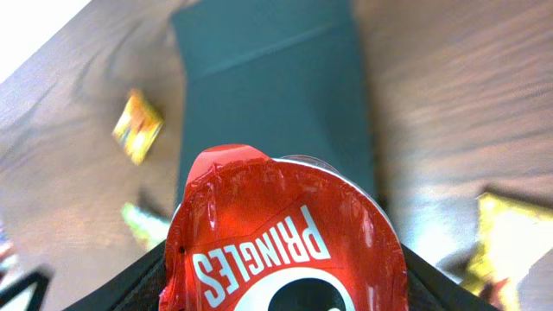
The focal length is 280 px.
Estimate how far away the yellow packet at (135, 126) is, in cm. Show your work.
True size ≈ 5.4 cm
Edge pixels: (119, 118), (155, 136)
Size in pixels = sqrt((155 - 119)^2 + (136 - 118)^2) = 40 px
Distance from the camera = focal length * true size / size in pixels = 280 * 5.4 / 40 = 37.8 cm
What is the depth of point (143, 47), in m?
0.354
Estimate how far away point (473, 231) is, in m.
0.235
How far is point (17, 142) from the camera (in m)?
0.557
